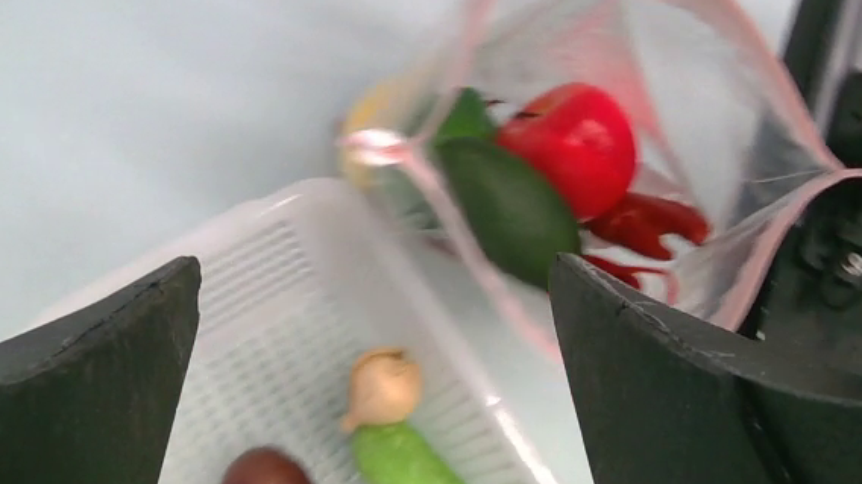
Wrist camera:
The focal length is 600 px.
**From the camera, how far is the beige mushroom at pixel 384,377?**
Relative to the camera, the beige mushroom at pixel 384,377 sits at a depth of 0.358 metres.

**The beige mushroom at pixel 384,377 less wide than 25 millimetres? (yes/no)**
No.

